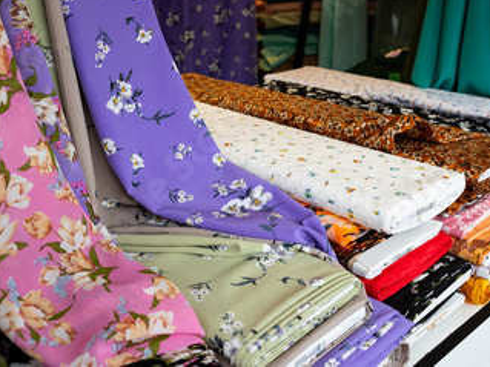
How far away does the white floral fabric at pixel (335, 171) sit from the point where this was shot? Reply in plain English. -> In camera coordinates, the white floral fabric at pixel (335, 171) has a depth of 113.4 centimetres.
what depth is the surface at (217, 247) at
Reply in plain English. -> In camera coordinates, the surface at (217, 247) has a depth of 97.4 centimetres.
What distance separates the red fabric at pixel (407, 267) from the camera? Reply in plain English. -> The camera sees the red fabric at pixel (407, 267) at a depth of 104.9 centimetres.
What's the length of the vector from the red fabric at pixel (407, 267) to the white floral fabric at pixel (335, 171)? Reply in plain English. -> Between the red fabric at pixel (407, 267) and the white floral fabric at pixel (335, 171), the distance is 20.3 centimetres.
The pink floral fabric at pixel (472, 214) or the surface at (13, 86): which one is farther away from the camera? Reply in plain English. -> In this photo, of the pink floral fabric at pixel (472, 214) and the surface at (13, 86), the more distant one is the pink floral fabric at pixel (472, 214).
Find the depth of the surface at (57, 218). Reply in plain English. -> Seen from the camera, the surface at (57, 218) lies at a depth of 83.8 centimetres.
